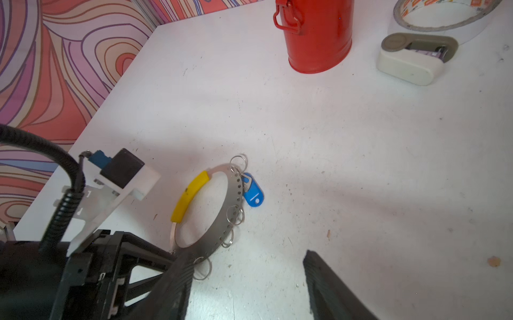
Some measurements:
Does the yellow segment lie within 0.11 metres of the gripper's fingertips in a direct line?
1) Yes
2) No

2) No

Which sideways direction, as seen in the image, moves the gripper away from the blue tag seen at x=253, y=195?
1) right
2) left

2) left

